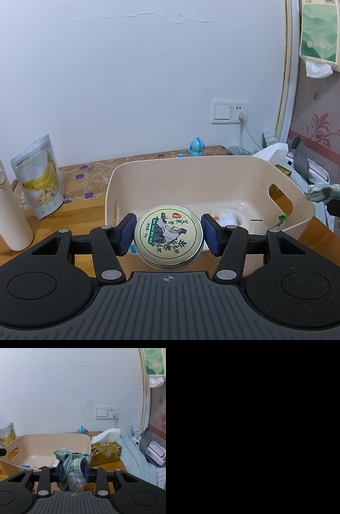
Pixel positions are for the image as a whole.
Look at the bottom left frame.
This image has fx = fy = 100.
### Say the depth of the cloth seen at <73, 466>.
Around 114 millimeters

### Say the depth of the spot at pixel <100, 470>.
Around 89 millimeters

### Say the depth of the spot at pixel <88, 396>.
Around 639 millimeters

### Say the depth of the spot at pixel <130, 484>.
Around 61 millimeters

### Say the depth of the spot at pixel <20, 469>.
Around 203 millimeters

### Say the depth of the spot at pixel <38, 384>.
Around 573 millimeters

